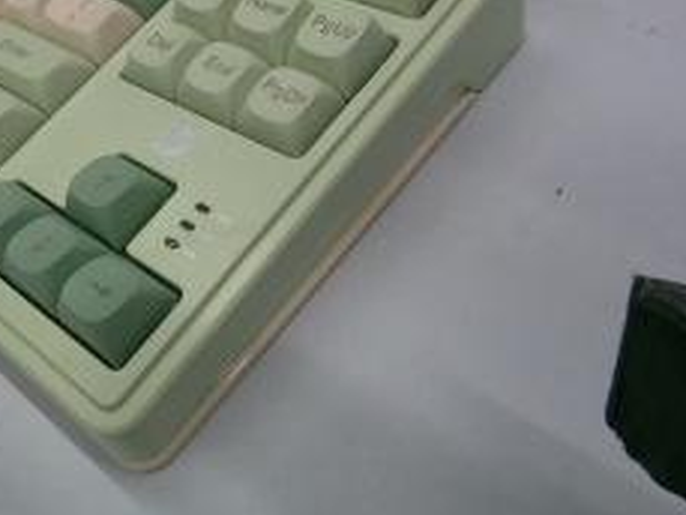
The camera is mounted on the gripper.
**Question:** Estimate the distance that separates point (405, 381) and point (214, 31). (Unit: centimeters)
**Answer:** about 9.2 centimeters

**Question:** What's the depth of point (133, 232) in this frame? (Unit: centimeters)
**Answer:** about 13.1 centimeters

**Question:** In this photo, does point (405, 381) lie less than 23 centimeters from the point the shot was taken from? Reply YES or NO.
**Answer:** YES

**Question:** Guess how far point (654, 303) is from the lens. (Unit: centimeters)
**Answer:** about 8.4 centimeters

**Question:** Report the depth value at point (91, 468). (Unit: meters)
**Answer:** about 0.128 meters

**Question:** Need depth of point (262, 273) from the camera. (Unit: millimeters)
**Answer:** about 127 millimeters

